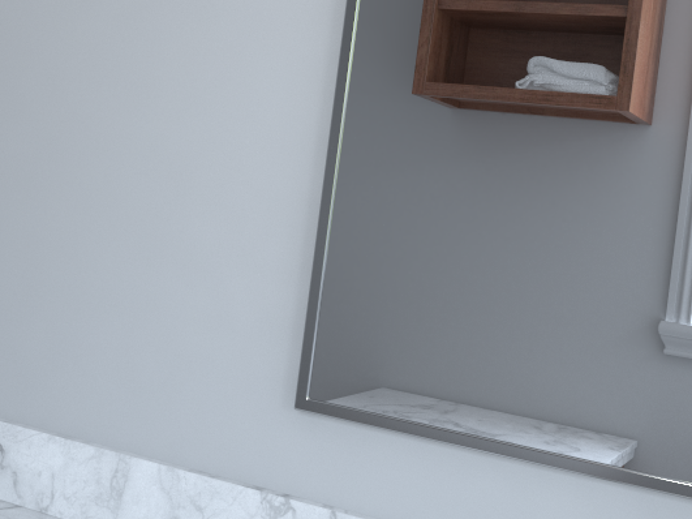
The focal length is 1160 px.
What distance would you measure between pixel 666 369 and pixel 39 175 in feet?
2.99

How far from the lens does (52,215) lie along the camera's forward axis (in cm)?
165

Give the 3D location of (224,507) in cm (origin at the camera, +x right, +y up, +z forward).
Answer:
(-16, -32, 151)

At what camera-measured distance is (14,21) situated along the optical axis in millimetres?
1688

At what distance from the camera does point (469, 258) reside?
1.37 meters

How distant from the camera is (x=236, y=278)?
1.53 metres

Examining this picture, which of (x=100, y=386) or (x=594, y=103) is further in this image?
(x=100, y=386)

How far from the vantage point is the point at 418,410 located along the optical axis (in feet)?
4.58

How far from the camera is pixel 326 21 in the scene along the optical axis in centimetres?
148

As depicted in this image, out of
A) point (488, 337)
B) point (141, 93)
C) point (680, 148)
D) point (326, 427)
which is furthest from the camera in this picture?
point (141, 93)

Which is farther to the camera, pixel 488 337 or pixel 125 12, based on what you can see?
pixel 125 12

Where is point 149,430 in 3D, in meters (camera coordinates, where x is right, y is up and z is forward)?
(-0.27, -0.23, 1.58)

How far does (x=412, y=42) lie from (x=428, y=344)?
37 centimetres

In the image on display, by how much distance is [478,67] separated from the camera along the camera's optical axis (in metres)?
1.37

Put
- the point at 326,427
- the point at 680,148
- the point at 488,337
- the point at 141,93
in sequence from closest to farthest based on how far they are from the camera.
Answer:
the point at 680,148 → the point at 488,337 → the point at 326,427 → the point at 141,93

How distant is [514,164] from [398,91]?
0.17m

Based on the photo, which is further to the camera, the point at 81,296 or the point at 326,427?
the point at 81,296

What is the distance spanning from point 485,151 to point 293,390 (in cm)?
40

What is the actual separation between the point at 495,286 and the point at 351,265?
0.61 ft

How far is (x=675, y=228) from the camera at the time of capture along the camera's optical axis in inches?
50.3

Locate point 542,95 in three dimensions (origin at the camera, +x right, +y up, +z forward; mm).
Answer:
(227, 189, 1337)

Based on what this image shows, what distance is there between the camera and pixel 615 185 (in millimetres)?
1303

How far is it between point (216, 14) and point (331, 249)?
37cm
